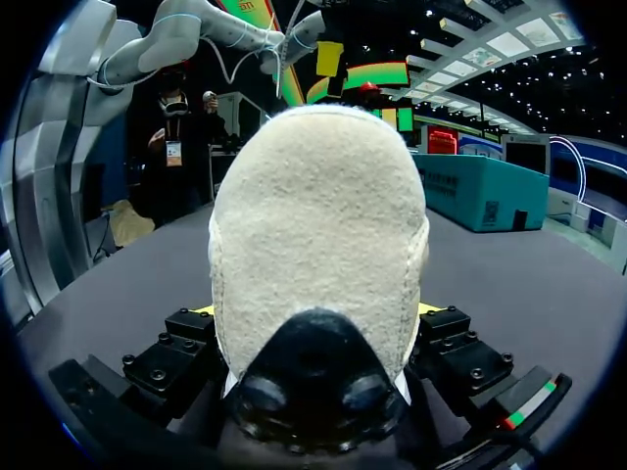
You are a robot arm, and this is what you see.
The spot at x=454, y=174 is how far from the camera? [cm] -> 36.4 centimetres from the camera.
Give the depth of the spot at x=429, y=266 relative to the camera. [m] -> Roughly 0.209 metres.
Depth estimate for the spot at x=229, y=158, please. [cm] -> Looks like 212.6 centimetres.
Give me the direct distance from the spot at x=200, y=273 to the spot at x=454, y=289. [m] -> Roughly 0.261 metres in a straight line.
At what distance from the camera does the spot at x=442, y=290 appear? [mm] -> That's 164 millimetres.
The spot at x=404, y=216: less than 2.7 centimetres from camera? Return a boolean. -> False
